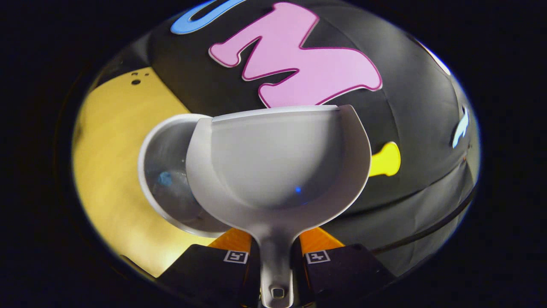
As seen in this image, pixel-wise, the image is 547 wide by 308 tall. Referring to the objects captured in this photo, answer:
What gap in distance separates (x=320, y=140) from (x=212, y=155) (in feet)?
0.439

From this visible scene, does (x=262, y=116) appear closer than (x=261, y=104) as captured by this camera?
Yes

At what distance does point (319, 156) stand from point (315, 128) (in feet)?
0.125

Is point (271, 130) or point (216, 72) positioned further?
point (216, 72)

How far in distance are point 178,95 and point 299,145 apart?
1.893ft

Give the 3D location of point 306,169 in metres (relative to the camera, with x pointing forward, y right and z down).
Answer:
(0.153, 0.037, 0.016)

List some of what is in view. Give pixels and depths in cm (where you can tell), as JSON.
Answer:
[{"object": "pale grey plastic dustpan", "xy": [277, 167], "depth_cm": 15.6}, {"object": "yellow wood-grain desktop", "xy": [111, 162]}]

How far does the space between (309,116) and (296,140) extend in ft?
0.129

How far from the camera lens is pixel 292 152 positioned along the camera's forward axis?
0.516 feet

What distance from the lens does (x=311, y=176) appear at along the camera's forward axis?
0.498ft

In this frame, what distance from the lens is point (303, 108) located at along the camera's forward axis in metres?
0.159

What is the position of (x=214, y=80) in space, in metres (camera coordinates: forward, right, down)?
(0.321, -0.180, -0.260)

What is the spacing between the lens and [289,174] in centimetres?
15.4

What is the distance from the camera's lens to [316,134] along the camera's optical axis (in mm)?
157

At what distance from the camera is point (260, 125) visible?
0.536 feet

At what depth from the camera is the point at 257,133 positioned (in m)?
0.163

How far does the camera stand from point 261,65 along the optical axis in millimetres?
260
